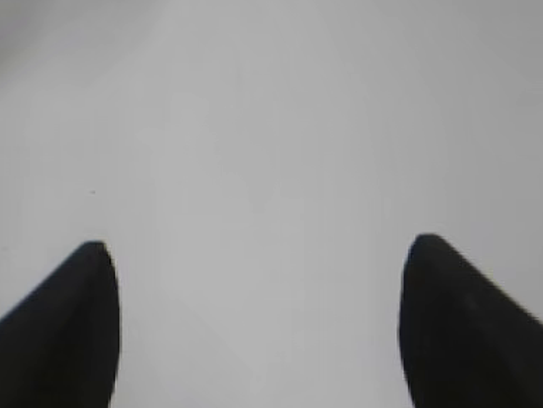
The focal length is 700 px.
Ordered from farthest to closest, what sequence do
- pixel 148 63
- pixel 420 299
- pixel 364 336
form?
pixel 148 63 > pixel 364 336 > pixel 420 299

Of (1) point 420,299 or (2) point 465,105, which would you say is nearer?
(1) point 420,299

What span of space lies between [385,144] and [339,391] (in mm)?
136

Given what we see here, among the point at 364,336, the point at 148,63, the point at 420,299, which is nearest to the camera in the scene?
the point at 420,299

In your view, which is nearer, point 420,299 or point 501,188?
point 420,299

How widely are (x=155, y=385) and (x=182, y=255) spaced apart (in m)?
0.07

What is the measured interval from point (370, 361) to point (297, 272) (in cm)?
5.4

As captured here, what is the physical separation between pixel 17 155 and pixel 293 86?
0.16m

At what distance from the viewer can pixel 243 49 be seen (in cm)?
42.1

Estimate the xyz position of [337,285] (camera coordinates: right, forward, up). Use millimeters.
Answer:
(32, 339, -39)

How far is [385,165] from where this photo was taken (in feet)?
1.23

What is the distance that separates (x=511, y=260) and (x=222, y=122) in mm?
169

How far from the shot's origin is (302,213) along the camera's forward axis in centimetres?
36.1

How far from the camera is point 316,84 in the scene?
404 mm

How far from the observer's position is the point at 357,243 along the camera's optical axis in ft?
1.15

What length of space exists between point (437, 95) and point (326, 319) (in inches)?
5.85

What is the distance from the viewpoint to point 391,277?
33.9 cm

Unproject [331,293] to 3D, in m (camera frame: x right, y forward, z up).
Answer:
(0.029, 0.338, -0.043)

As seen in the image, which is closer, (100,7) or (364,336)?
(364,336)

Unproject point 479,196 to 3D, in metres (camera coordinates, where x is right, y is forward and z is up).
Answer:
(0.107, 0.361, 0.004)

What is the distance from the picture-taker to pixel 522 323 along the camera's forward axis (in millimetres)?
90

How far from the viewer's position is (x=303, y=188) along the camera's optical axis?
369mm

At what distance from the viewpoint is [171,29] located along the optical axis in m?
0.43
